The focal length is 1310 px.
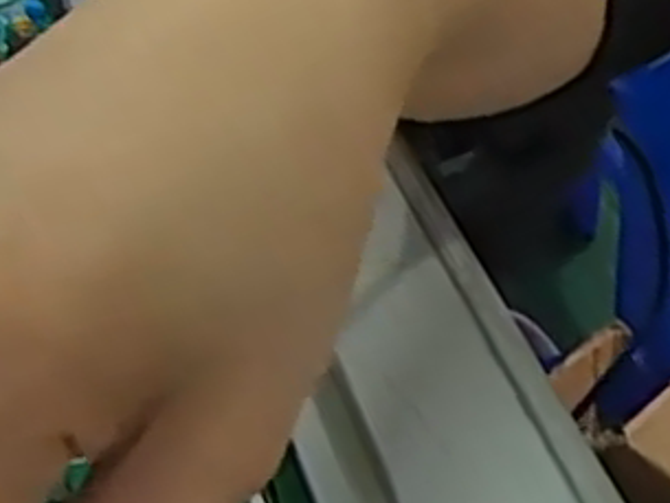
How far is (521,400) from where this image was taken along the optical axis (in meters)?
0.234

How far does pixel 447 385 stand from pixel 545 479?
1.04 inches

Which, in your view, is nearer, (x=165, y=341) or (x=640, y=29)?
(x=165, y=341)

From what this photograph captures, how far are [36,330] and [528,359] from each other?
11.9cm

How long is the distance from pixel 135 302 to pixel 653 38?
0.570 ft

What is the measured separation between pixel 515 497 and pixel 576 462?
0.043 ft

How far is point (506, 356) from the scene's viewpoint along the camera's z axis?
243 mm

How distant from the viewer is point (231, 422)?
17.3 cm

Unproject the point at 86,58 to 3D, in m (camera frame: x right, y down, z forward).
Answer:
(-0.033, -0.026, 0.173)

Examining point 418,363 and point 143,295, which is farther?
point 418,363

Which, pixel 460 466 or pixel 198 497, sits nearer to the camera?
pixel 198 497

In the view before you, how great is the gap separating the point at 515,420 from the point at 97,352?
0.331 ft

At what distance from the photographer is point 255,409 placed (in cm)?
17.5

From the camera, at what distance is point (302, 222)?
0.175 meters

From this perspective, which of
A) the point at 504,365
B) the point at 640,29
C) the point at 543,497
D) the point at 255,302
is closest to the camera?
the point at 255,302

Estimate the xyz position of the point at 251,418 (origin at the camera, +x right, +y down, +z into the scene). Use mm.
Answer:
(-11, 22, 175)

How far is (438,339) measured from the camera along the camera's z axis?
246 millimetres

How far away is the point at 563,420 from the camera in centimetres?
23.2

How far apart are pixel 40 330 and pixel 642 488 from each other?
0.843 meters

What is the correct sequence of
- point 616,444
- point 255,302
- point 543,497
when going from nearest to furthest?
point 255,302 → point 543,497 → point 616,444

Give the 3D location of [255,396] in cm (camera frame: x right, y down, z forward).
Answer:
(-1.0, 1.9, 17.4)

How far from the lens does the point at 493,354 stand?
0.797 feet

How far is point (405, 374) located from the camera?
0.240 m
